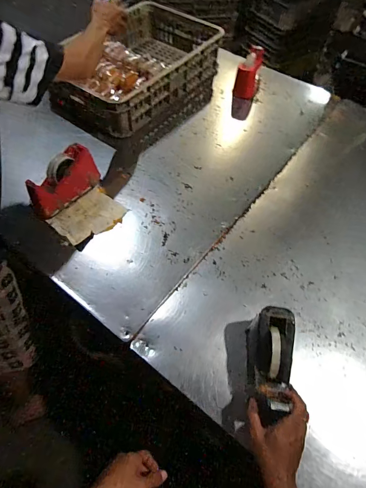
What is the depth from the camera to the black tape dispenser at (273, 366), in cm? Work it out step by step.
Opposite edges: (270, 306), (270, 425)
Physical size across the view ≈ 23.4 cm
Size in the image = 425 − 306 = 119 px
Focal length ≈ 310 px
Depth = focal length × physical size / size in the image = 310 × 23.4 / 119 = 61.0 cm
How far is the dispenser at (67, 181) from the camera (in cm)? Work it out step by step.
Opposite edges: (30, 202), (92, 158)
Physical size across the view ≈ 21.2 cm
Size in the image = √((92 − 30)² + (202 − 158)²) = 76 px
Depth = focal length × physical size / size in the image = 310 × 21.2 / 76 = 86.5 cm
